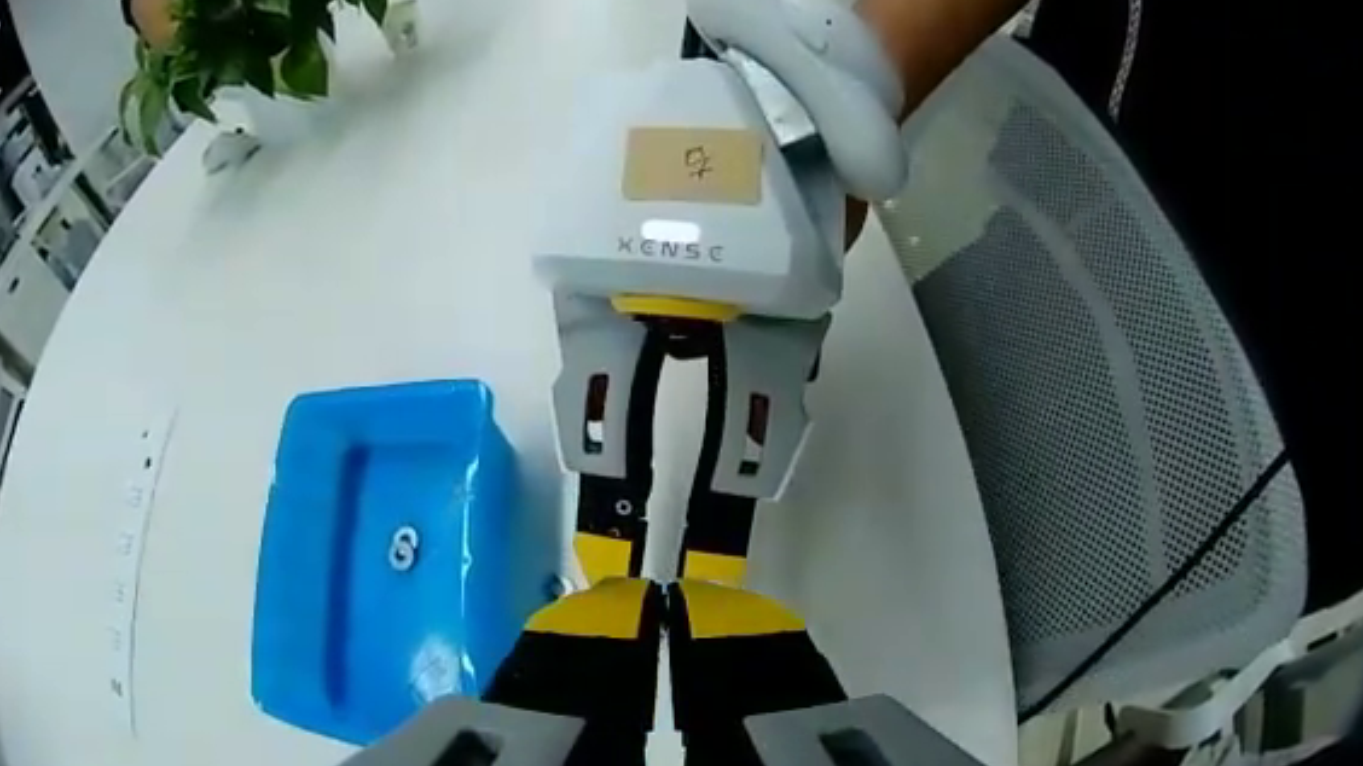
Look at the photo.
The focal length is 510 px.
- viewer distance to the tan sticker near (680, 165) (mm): 90
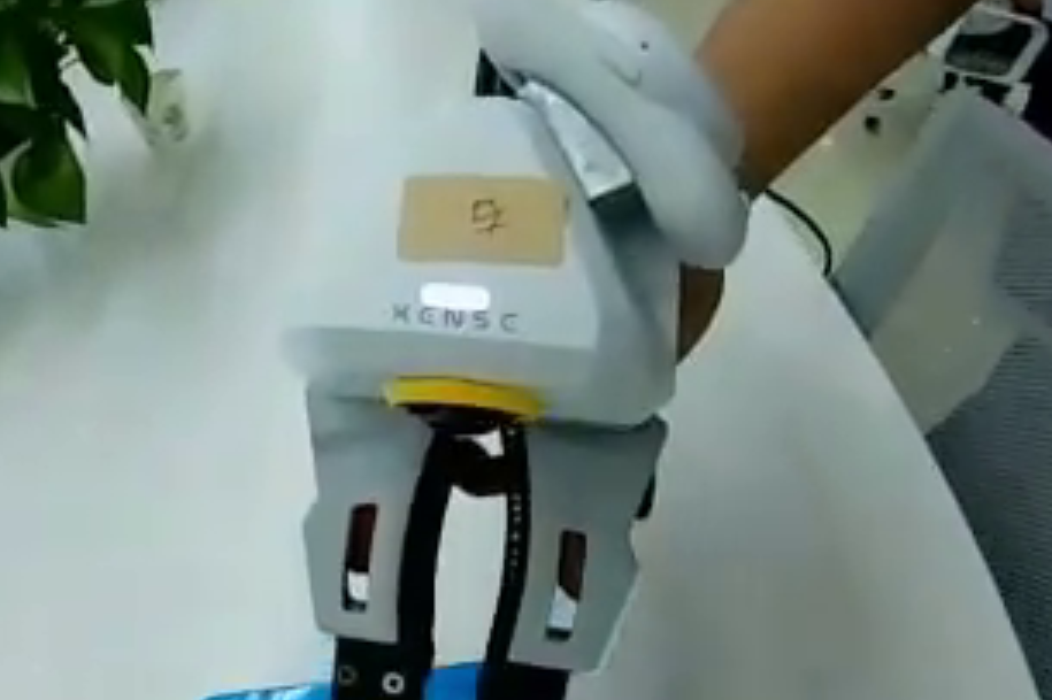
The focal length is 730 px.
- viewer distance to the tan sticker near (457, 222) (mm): 108
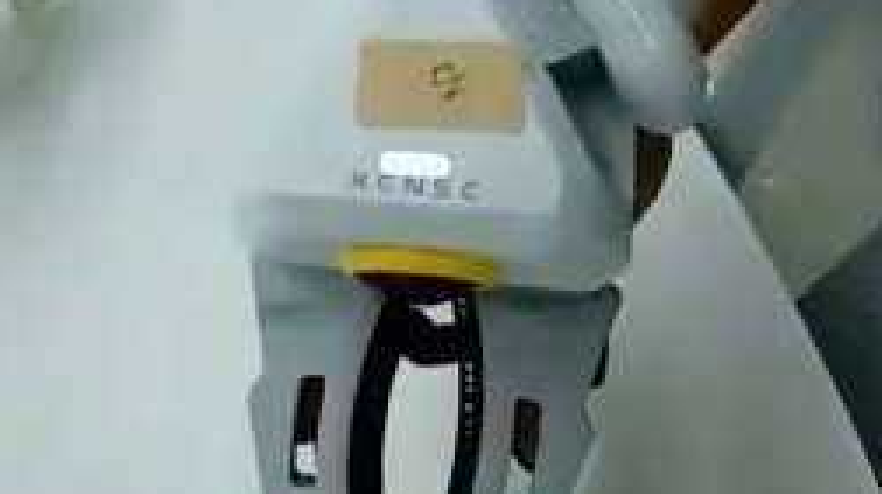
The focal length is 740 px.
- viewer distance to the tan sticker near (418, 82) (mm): 107
